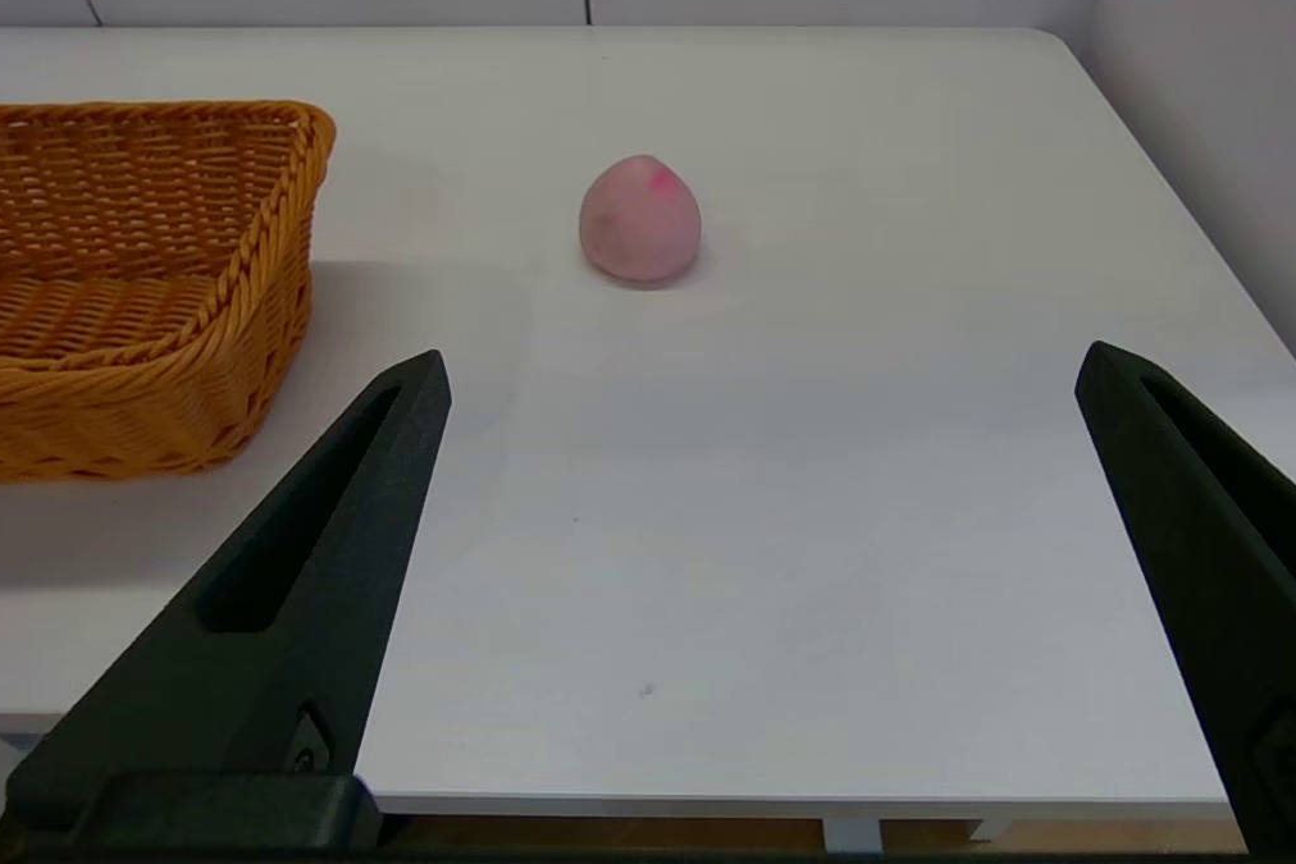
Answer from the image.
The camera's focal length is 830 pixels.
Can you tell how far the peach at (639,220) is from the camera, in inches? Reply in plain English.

The peach at (639,220) sits 15.4 inches from the camera.

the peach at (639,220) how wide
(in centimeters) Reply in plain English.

The span of the peach at (639,220) from edge to edge is 6.0 centimeters.

